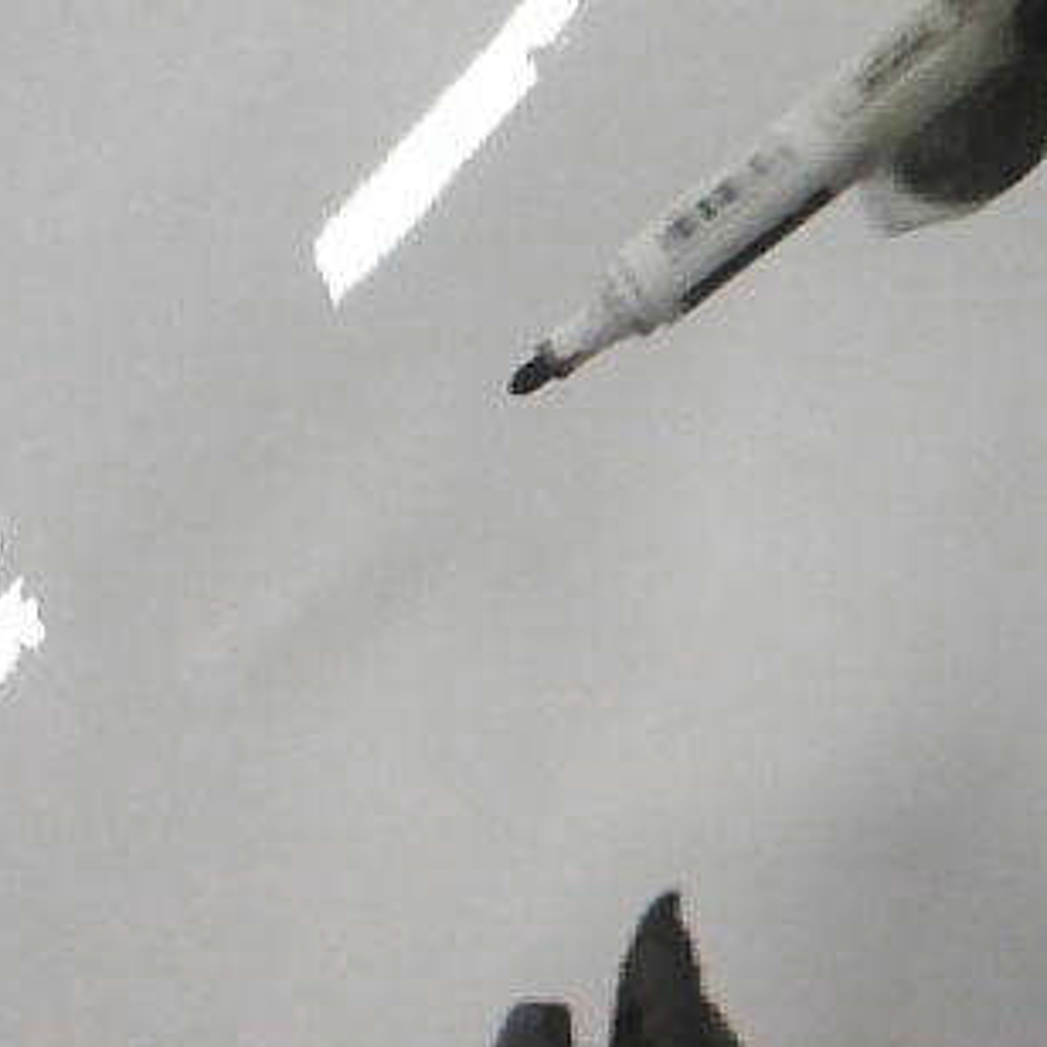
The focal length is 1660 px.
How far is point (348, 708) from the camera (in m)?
0.380
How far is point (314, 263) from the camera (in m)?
0.394
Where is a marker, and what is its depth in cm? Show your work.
Position in the image: (834, 134)
Edges: (735, 160), (790, 230)
Span in pixels = √((790 - 735)² + (230 - 160)²) = 89 px
Actual span ≈ 1.3 cm
Distance from the camera = focal length · actual span / span in pixels = 1660 · 1.3 / 89 = 24.2 cm
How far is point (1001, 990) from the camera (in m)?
0.453
